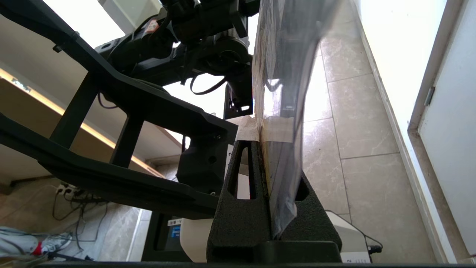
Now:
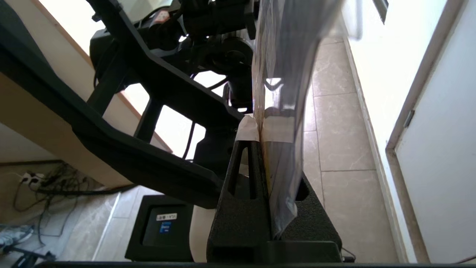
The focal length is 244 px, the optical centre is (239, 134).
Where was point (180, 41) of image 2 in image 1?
[174, 47]
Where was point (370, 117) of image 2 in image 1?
[389, 97]
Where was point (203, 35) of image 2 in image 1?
[195, 39]
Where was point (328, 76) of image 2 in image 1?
[341, 59]
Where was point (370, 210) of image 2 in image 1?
[396, 195]
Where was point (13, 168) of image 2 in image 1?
[49, 180]
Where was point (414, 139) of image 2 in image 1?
[437, 117]
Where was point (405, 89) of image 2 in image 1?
[421, 65]
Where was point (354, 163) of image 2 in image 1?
[375, 148]
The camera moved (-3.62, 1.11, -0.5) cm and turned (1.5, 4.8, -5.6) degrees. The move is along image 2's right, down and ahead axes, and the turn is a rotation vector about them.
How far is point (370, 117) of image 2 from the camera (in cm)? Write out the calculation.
In image 1: (389, 97)
Lens distortion: small
With the camera's turn undone = (389, 97) rotated by (-1.5, -4.8, 5.6) degrees = (364, 118)
Shift in x = 364 - 370 = -6 px, too small to triangulate
Depth by eye ~ 145.5 cm
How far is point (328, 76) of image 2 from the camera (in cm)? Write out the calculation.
In image 1: (341, 59)
Lens distortion: small
With the camera's turn undone = (341, 59) rotated by (-1.5, -4.8, 5.6) degrees = (323, 77)
Shift in x = 323 - 328 = -5 px, too small to triangulate
Depth by eye ~ 190.5 cm
